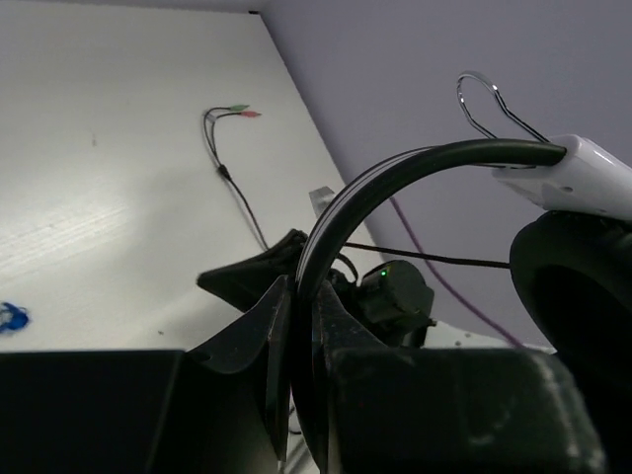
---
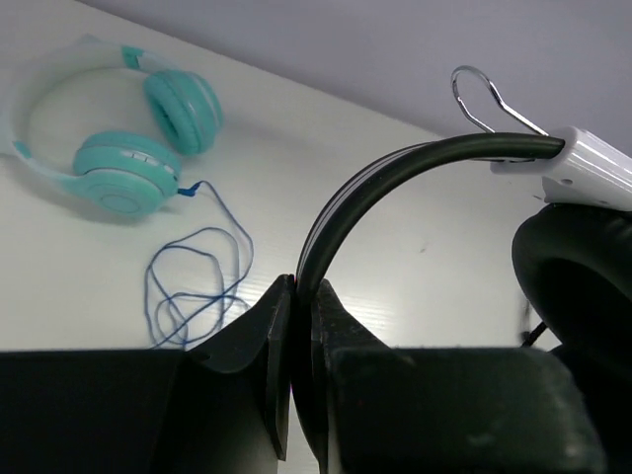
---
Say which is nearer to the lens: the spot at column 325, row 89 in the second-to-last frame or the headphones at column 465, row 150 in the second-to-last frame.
The nearer to the camera, of the spot at column 325, row 89 in the second-to-last frame and the headphones at column 465, row 150 in the second-to-last frame, is the headphones at column 465, row 150 in the second-to-last frame.

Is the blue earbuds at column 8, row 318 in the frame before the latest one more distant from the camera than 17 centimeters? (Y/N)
Y.

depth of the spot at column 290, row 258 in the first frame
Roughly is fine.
The scene depth at the spot at column 290, row 258 in the first frame is 41 centimeters.

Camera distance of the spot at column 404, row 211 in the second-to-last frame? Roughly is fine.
Relative to the camera, the spot at column 404, row 211 in the second-to-last frame sits at a depth of 82 centimeters.

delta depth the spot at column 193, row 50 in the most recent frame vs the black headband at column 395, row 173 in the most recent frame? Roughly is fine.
Along the optical axis, the spot at column 193, row 50 in the most recent frame is offset behind the black headband at column 395, row 173 in the most recent frame by 34 centimeters.

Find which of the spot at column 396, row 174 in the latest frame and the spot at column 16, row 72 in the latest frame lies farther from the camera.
Comparing how far the spot at column 396, row 174 in the latest frame and the spot at column 16, row 72 in the latest frame are from the camera, the farther is the spot at column 16, row 72 in the latest frame.

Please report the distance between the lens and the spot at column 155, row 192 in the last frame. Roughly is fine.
In camera coordinates, the spot at column 155, row 192 in the last frame has a depth of 35 centimeters.

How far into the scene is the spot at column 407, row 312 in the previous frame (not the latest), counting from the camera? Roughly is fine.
The scene depth at the spot at column 407, row 312 in the previous frame (not the latest) is 39 centimeters.

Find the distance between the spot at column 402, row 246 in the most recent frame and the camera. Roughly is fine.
Along the camera's viewing axis, the spot at column 402, row 246 in the most recent frame is 49 centimeters out.

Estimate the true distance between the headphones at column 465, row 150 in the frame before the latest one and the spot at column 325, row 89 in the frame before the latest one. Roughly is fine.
Straight-line distance, the headphones at column 465, row 150 in the frame before the latest one to the spot at column 325, row 89 in the frame before the latest one: 74 centimeters.

